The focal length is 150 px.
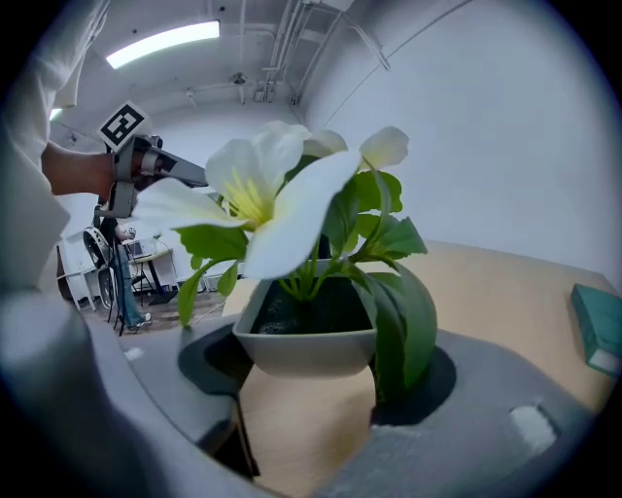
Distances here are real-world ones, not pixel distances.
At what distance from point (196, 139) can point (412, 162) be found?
269.9 cm

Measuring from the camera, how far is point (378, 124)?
864 mm

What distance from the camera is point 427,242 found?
0.674 m

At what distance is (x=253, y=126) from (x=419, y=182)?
234.7 cm

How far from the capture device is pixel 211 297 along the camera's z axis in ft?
6.366

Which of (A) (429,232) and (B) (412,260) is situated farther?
(A) (429,232)

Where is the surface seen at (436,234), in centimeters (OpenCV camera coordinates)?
(71.8, -6.5, 69.4)

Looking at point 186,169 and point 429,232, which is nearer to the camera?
point 186,169

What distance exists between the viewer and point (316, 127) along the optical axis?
172.7cm

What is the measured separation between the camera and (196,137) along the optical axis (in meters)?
1.556

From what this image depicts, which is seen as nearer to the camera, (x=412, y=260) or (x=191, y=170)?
(x=191, y=170)

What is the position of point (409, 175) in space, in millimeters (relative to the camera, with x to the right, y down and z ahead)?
(621, -449, 780)

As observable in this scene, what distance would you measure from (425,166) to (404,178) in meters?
0.163

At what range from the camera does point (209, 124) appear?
1565 millimetres

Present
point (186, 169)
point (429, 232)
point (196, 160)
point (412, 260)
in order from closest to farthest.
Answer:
point (186, 169) → point (412, 260) → point (429, 232) → point (196, 160)

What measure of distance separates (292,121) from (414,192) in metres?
2.225

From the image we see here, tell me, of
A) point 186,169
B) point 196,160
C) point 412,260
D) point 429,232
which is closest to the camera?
point 186,169

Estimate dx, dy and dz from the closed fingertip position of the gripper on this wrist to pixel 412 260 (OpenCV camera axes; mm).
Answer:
(370, -3, 361)

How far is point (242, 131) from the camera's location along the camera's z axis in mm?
1756

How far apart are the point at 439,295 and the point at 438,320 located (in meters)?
0.090

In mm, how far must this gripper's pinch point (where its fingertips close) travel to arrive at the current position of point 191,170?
237

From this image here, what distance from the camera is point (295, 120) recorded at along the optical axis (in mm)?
1928

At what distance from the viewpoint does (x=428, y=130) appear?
56.6cm

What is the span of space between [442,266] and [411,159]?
0.736 metres

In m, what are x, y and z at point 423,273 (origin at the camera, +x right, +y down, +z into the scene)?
(0.320, 0.079, 0.359)

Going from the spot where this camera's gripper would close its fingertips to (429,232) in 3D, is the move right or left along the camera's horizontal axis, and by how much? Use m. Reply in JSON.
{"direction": "right", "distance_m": 0.708}
